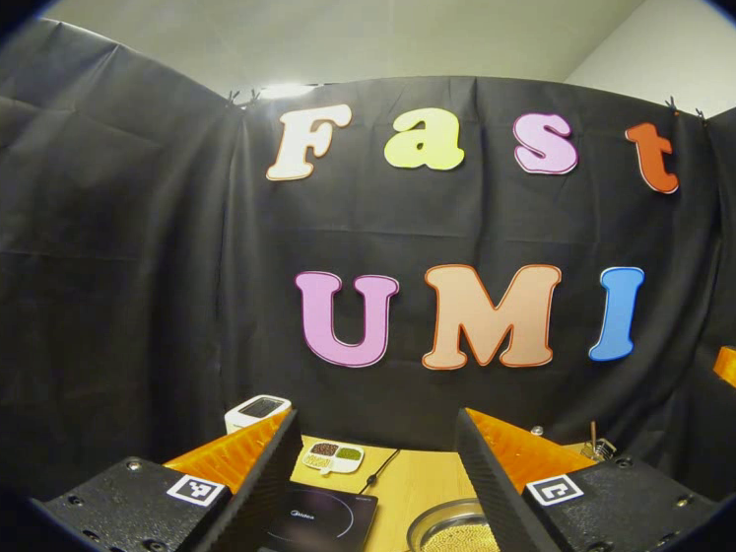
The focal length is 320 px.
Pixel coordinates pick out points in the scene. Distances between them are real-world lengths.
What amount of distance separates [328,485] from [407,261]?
25.98 inches

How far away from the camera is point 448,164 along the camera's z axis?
2.466 ft

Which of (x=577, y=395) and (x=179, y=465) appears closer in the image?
(x=179, y=465)

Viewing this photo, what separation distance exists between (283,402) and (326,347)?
0.23 meters

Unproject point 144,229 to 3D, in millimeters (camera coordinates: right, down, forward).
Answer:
(-620, -143, 703)

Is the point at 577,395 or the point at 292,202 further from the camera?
the point at 292,202

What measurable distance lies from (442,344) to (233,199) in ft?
2.69

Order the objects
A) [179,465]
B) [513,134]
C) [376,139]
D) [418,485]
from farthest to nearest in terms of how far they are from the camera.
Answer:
[376,139] → [513,134] → [418,485] → [179,465]

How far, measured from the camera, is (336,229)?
2.733ft

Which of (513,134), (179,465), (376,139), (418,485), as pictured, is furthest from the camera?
(376,139)

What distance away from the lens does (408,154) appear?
2.577 ft

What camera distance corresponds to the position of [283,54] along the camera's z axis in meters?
0.95

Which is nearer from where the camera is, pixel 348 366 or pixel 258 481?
pixel 258 481

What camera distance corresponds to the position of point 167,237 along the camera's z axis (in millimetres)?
781

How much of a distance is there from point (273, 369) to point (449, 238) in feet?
2.15

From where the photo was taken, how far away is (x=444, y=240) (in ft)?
2.45

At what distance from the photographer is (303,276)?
85.1cm

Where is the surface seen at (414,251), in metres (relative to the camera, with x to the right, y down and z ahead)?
(0.114, -0.068, 0.769)

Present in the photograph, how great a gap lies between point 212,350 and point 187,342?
0.09 metres

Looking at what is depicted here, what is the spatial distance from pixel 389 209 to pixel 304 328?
0.43 metres

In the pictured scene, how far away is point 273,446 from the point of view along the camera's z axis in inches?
4.05

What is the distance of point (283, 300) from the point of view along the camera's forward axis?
2.864ft

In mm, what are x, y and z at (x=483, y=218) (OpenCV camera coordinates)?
(281, -160, 723)
